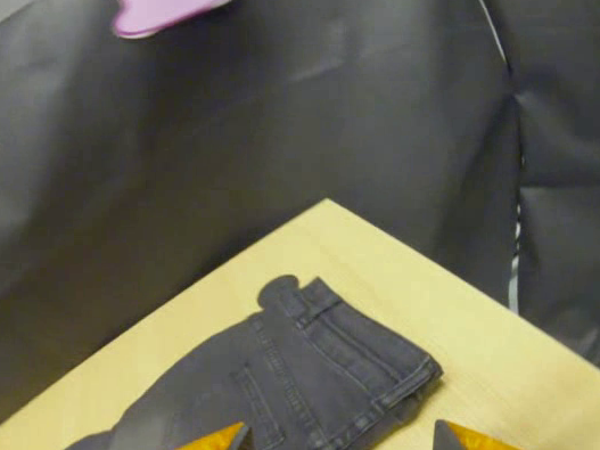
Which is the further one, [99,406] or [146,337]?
[146,337]

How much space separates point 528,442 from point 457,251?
55.9cm

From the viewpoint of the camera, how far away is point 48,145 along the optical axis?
36.0 cm

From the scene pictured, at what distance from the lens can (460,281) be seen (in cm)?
28.5

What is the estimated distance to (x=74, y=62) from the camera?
340 millimetres

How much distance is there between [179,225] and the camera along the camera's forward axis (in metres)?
0.462

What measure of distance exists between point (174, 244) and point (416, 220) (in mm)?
382

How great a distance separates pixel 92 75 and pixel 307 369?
42.7 cm

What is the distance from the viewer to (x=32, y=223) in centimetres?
37.7

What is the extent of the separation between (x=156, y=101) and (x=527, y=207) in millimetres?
745

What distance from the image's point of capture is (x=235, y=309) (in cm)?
38.4

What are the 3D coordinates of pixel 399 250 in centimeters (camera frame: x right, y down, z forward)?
(9.8, 2.7, 35.7)

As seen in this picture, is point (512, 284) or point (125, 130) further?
point (512, 284)

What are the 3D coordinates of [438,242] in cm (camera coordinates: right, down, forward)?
(24.9, 3.0, 63.4)

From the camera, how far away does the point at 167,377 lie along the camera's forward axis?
0.315 metres

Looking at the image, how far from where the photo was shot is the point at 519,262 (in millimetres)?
806

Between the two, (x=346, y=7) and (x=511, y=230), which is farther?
(x=511, y=230)
